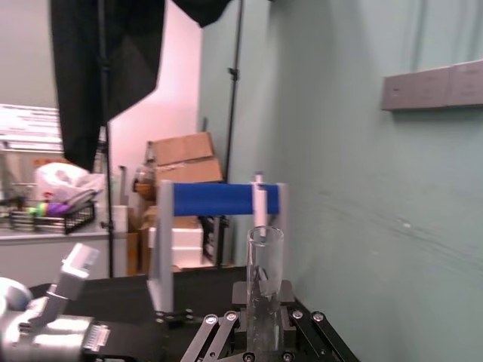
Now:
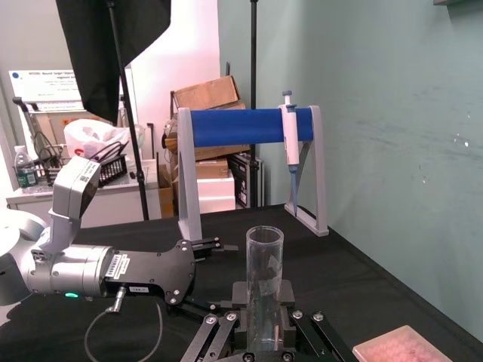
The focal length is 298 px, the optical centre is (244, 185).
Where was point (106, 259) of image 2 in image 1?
[87, 330]
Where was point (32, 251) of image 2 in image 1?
[20, 324]
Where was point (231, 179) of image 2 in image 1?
[199, 230]
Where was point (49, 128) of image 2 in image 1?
[17, 167]
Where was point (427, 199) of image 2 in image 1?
[377, 269]
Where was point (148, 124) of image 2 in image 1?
[120, 167]
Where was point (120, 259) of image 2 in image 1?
[99, 330]
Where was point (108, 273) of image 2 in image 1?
[86, 344]
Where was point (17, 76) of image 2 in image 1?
out of view
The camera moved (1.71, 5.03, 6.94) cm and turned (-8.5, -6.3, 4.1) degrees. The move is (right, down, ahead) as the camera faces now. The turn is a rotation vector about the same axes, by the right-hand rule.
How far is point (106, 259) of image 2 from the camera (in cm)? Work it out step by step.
Match in image 1: (87, 330)
Lens distortion: small
Corrected for the turn = (87, 330) rotated by (8.5, 6.3, -4.1) degrees = (142, 282)
Shift in x = 142 - 106 = 36 px
Pixels from centre = 142 - 244 = -102 px
Depth = (focal length * move right - pixels from centre * move ahead) / shift = (298 * 1.71 - (-102) * 6.94) / 36 = (509.58 - (-707.88)) / 36 = 1217.46 / 36 = 33.8 cm
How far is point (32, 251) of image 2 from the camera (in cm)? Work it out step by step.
Match in image 1: (20, 324)
Lens distortion: small
Corrected for the turn = (20, 324) rotated by (8.5, 6.3, -4.1) degrees = (85, 278)
Shift in x = 85 - 32 = 53 px
Pixels from centre = 85 - 244 = -159 px
Depth = (focal length * move right - pixels from centre * move ahead) / shift = (298 * 1.71 - (-159) * 6.94) / 53 = (509.58 - (-1103.46)) / 53 = 1613.04 / 53 = 30.4 cm
